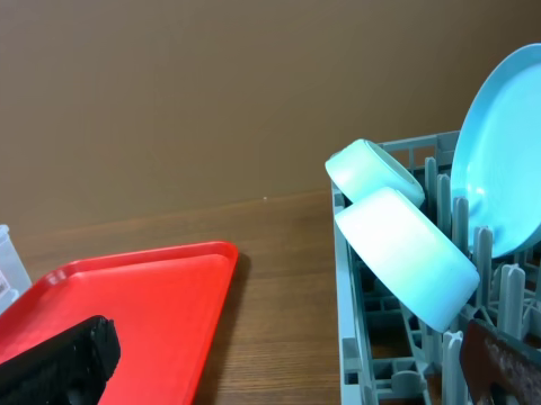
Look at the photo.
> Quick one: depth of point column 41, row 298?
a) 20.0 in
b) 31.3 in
a
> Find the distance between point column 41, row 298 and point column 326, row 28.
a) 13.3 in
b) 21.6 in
b
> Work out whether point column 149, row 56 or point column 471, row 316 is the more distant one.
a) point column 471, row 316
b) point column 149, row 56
b
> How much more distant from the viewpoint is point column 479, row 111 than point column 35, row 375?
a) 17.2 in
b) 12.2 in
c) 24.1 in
b
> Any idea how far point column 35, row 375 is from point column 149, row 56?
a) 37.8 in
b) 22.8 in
b
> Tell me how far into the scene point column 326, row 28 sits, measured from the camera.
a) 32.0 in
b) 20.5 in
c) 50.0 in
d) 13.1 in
b
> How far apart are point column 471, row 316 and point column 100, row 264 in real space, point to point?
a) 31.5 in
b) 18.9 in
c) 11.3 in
b
